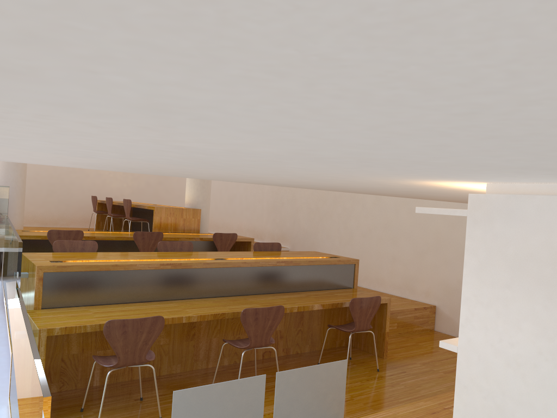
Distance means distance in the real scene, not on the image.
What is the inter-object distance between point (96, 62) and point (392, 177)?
3.08 ft

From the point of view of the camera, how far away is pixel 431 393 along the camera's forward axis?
3946mm

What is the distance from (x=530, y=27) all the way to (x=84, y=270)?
3.77 meters

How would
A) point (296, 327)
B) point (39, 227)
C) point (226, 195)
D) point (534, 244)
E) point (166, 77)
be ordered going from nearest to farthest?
point (166, 77), point (534, 244), point (296, 327), point (39, 227), point (226, 195)

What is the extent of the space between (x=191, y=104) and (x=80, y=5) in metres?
0.21

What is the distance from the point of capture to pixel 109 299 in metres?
3.72

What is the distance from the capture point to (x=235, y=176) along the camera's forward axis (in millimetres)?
1601

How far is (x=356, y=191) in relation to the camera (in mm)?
2353

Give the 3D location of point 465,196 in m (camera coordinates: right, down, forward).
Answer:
(0.78, -0.05, 2.01)

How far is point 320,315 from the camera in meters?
4.91

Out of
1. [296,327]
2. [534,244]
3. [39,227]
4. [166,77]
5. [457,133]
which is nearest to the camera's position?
[166,77]

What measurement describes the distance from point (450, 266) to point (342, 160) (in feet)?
18.2

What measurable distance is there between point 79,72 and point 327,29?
0.19 metres

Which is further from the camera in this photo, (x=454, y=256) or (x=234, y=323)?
(x=454, y=256)

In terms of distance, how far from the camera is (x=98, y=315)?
11.1ft

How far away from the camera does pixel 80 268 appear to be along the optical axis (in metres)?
3.58

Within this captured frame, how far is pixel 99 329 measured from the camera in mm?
3163

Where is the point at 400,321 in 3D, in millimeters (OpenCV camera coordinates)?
(1440, 1325, 5689)

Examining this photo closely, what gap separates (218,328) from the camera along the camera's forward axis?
13.9 ft

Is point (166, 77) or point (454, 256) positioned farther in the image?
point (454, 256)

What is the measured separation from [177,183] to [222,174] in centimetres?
992

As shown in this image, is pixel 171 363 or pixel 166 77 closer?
pixel 166 77

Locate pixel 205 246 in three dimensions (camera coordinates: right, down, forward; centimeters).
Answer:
(-115, 60, 763)
